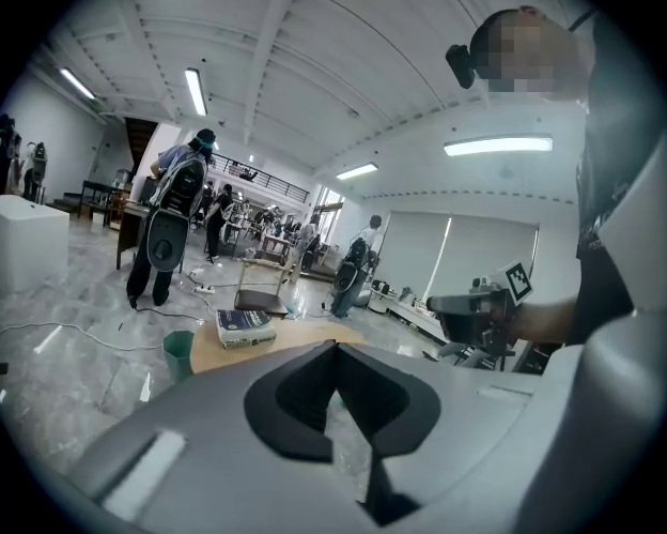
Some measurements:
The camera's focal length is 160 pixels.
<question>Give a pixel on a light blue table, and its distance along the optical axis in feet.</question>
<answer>can't see any light blue table</answer>
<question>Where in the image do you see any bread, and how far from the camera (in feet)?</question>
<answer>not found</answer>
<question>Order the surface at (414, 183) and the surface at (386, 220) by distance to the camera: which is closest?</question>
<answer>surface at (414, 183)</answer>
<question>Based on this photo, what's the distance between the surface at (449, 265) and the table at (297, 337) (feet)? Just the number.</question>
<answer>11.0</answer>
